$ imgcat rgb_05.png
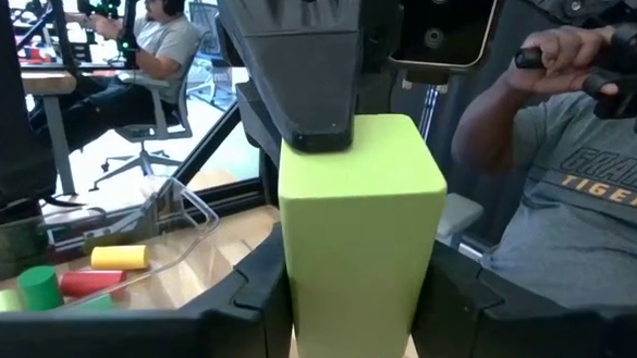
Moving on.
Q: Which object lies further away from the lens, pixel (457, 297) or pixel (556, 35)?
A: Pixel (556, 35).
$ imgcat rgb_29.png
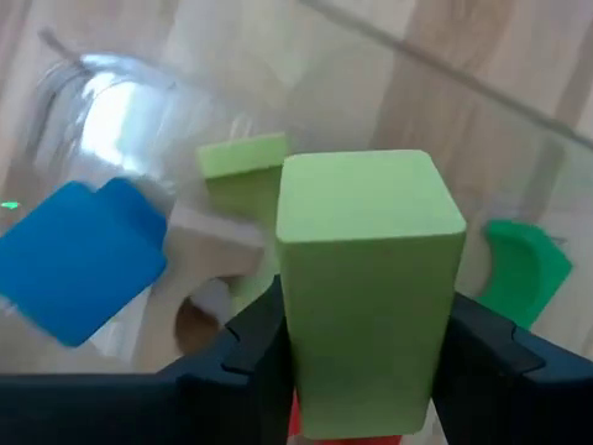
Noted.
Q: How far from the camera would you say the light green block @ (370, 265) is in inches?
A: 2.6 inches.
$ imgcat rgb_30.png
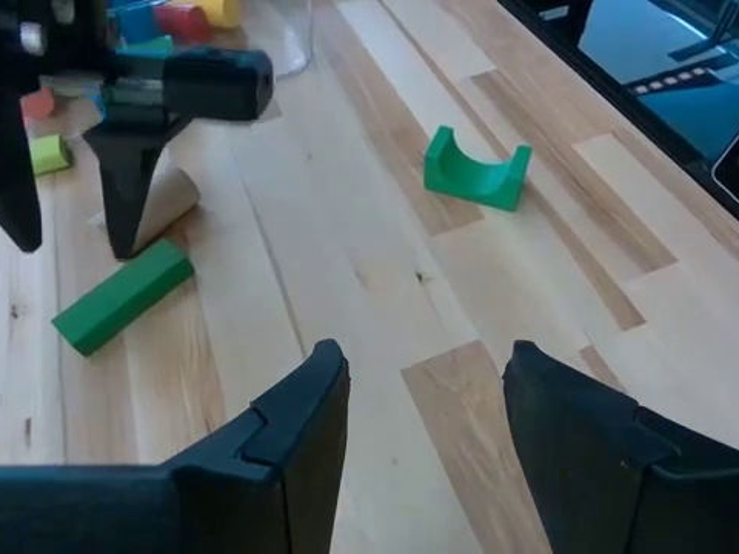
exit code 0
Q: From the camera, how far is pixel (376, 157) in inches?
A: 13.6 inches.
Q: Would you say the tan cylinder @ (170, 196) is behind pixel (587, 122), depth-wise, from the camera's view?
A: No.
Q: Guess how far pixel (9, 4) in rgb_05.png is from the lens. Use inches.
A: 13.2 inches.
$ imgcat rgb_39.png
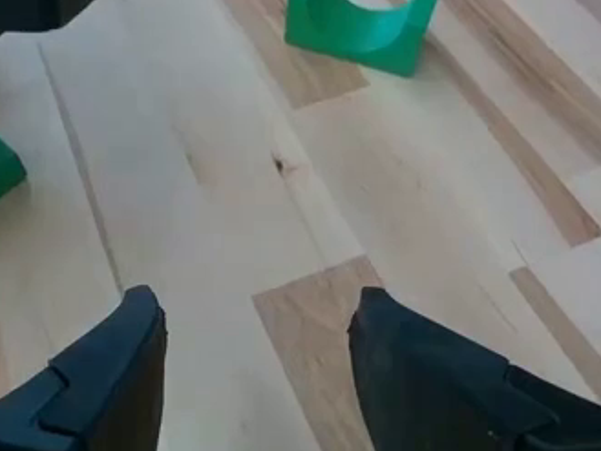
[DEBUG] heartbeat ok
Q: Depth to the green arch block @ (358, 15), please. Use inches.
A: 11.0 inches.
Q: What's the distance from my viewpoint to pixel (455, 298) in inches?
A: 8.7 inches.
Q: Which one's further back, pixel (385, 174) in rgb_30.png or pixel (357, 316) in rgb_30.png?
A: Pixel (385, 174) in rgb_30.png.
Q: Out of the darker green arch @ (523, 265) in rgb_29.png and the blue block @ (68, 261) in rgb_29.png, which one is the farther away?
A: The darker green arch.
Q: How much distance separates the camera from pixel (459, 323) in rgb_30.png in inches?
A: 10.5 inches.
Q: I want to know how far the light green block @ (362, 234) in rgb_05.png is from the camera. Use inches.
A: 2.8 inches.
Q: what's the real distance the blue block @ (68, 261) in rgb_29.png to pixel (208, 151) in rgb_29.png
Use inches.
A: 2.1 inches.
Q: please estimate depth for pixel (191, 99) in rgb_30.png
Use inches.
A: 7.1 inches.
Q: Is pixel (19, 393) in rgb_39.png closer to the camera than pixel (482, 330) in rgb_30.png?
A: Yes.
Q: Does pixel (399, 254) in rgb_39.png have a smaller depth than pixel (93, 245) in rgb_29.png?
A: No.
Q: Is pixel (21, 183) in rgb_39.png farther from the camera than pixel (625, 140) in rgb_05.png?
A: No.
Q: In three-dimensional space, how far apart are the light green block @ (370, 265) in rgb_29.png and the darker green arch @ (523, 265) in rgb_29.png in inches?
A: 5.4 inches.
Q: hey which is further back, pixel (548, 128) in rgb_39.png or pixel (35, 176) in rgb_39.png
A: Pixel (548, 128) in rgb_39.png.
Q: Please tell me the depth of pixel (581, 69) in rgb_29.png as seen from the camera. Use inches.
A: 7.6 inches.
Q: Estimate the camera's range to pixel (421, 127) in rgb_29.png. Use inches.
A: 7.0 inches.
